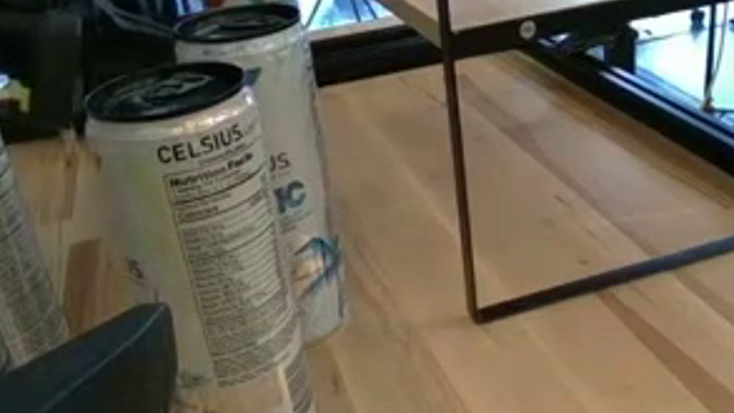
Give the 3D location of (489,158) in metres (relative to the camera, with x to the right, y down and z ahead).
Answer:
(0.087, -0.033, 0.569)

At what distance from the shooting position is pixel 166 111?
0.259m

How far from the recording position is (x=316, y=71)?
76.7 cm

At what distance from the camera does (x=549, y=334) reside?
38.4 centimetres

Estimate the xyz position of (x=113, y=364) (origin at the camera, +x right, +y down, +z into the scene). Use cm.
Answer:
(-2.6, 1.6, 8.5)

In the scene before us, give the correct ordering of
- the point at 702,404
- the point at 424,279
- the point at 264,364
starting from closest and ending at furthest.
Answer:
the point at 264,364
the point at 702,404
the point at 424,279

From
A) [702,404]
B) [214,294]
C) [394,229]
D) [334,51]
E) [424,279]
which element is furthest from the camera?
[334,51]

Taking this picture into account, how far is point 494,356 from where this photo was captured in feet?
1.229

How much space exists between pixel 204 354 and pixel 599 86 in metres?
0.453

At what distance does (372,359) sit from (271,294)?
0.103 metres

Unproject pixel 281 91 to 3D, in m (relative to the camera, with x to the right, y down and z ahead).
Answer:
(-0.034, -0.047, 0.335)

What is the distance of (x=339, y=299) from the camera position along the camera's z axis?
408 mm

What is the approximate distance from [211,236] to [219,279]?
0.017m

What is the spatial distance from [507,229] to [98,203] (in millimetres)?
292

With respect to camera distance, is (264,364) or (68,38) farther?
(68,38)

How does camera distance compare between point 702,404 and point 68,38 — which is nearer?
point 702,404

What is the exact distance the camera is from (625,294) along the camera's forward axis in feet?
1.329

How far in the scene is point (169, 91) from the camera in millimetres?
273

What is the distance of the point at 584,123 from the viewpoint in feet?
1.978

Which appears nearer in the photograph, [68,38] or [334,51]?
[68,38]

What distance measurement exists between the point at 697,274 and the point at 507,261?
100 millimetres

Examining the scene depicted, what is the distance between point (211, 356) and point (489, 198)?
26.3 centimetres

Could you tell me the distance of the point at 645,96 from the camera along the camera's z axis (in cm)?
59.1
